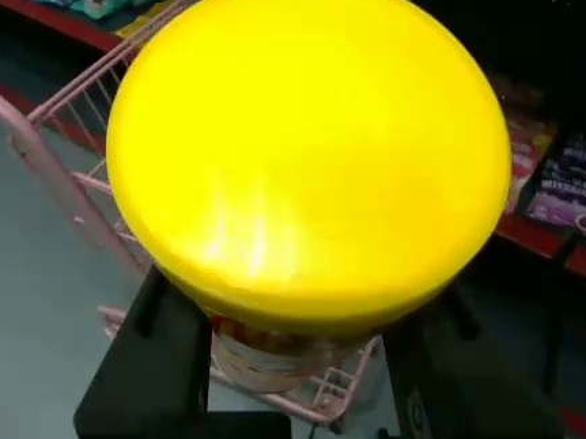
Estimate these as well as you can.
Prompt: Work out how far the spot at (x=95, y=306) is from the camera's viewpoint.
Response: ~46.4 in.

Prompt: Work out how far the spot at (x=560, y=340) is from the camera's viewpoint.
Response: ~42.0 in.

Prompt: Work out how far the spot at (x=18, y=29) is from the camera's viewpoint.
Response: ~67.2 in.

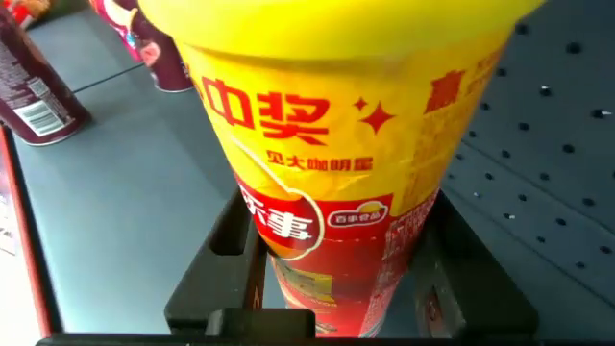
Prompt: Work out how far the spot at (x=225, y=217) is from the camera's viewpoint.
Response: ~3.8 in.

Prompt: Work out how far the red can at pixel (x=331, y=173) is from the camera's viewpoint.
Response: ~2.2 in.

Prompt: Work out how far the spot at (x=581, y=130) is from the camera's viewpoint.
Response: ~6.8 in.

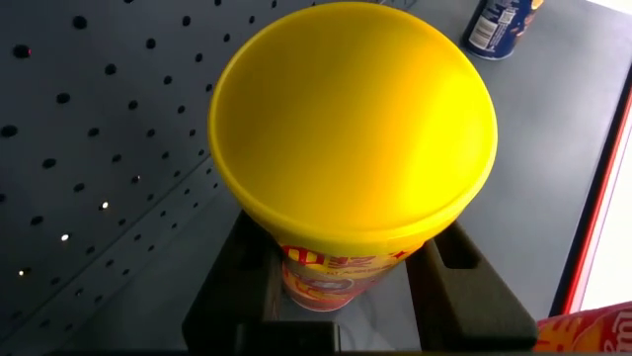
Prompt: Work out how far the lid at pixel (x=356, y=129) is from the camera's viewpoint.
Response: ~2.6 in.

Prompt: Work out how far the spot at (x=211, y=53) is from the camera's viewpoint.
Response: ~8.4 in.

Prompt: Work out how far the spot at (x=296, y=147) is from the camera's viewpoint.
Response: ~2.6 in.

